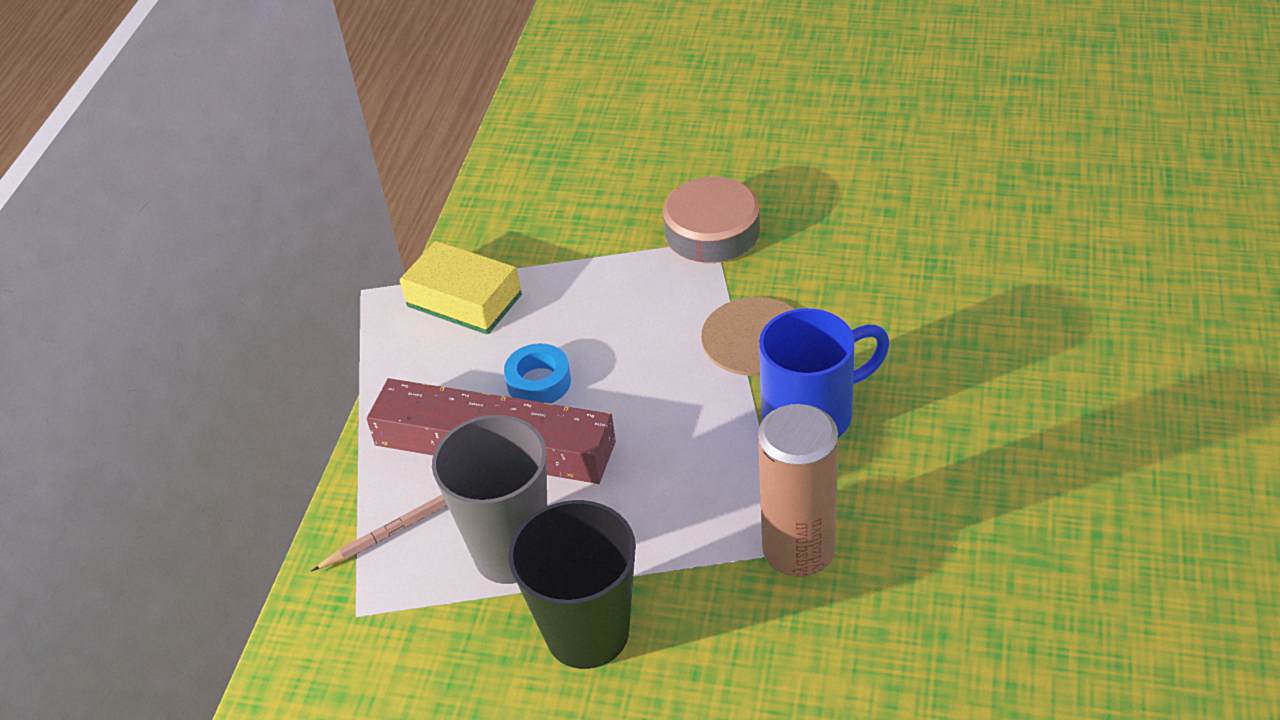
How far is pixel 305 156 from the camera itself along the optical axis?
6.020ft

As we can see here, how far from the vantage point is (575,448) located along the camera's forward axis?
1140 mm

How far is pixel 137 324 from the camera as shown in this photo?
149.2cm

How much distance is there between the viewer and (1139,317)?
123.6cm

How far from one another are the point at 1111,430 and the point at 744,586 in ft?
1.035

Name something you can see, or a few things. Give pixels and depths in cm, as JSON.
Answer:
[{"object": "can", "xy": [711, 220], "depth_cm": 130.8}]

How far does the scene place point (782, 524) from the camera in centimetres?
104.0

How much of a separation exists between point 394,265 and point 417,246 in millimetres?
336

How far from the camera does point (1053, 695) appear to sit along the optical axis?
1.002 meters

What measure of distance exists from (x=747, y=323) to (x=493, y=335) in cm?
21.6

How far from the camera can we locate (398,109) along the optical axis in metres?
2.761

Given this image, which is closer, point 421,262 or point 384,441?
point 384,441

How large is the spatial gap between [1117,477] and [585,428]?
0.401 m

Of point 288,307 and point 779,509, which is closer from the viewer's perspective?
point 779,509

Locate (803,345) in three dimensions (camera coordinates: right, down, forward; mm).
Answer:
(129, -11, 1185)

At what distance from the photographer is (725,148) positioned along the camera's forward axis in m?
1.433

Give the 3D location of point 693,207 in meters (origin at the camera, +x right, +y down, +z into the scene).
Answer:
(0.047, -0.134, 1.322)

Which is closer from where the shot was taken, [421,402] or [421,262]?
[421,402]
